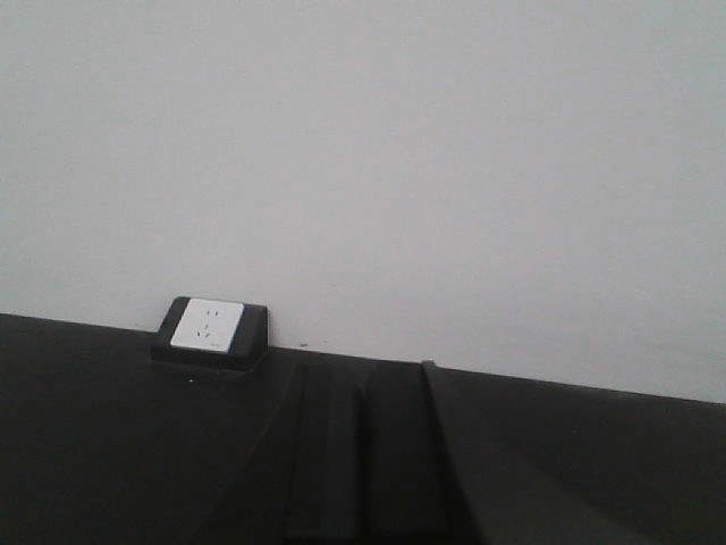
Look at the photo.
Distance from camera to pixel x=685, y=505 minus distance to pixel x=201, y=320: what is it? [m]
Roughly -0.255m.
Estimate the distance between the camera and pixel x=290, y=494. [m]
About 0.078m from the camera.
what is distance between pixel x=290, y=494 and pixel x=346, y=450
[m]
Somewhere around 0.014m.
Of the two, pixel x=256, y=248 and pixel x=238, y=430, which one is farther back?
Pixel x=256, y=248, by depth.
